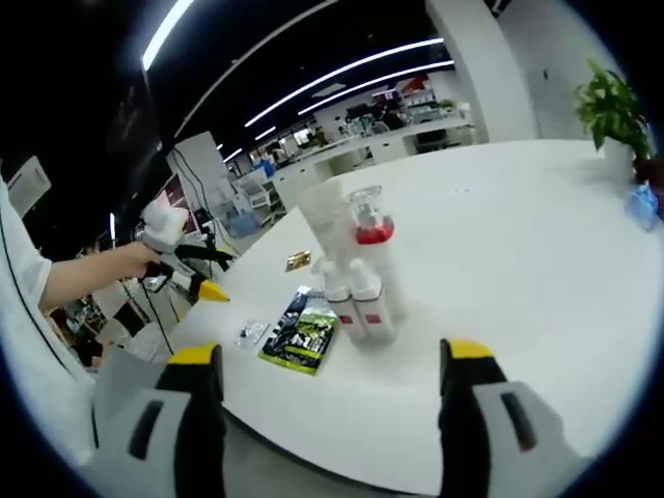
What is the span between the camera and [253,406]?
0.22 metres

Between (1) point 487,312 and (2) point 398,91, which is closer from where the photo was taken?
(1) point 487,312

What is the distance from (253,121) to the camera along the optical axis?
4.55 m

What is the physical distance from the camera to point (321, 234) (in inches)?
9.65

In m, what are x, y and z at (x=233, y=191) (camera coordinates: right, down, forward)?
(-1.787, -1.050, 3.675)

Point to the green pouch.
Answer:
[302, 332]

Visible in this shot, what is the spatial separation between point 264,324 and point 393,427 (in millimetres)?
282

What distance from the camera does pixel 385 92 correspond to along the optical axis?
148.62 inches

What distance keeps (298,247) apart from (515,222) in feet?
1.71

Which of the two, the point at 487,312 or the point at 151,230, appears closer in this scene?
the point at 487,312

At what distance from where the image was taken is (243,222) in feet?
11.56

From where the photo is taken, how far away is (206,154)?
3886 mm

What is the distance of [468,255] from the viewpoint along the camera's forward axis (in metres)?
0.29

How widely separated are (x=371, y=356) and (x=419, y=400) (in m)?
0.08

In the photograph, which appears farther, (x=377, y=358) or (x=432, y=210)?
(x=432, y=210)

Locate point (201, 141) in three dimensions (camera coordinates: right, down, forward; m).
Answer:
(-2.838, -2.352, 3.782)

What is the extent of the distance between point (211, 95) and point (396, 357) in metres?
4.43

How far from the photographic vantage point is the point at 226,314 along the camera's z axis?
17.18 inches
